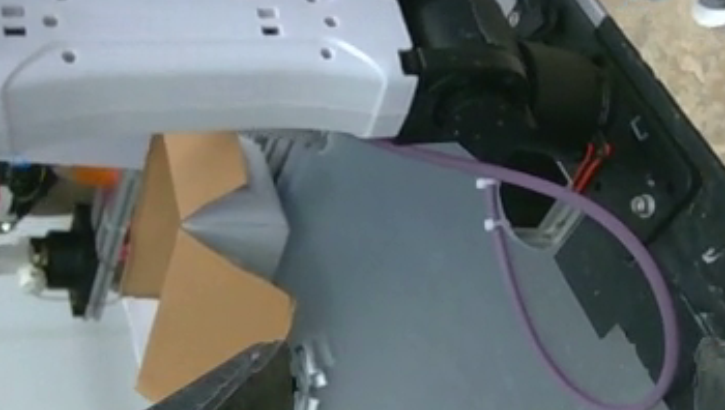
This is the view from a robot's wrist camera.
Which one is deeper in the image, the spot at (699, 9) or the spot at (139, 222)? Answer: spot at (139, 222)
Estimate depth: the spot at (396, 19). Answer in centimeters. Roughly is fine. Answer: 45
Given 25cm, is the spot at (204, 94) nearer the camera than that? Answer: no
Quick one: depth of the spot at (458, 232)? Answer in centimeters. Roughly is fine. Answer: 66
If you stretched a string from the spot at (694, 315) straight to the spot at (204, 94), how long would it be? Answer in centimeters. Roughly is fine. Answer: 27
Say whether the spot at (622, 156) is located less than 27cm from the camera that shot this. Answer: no
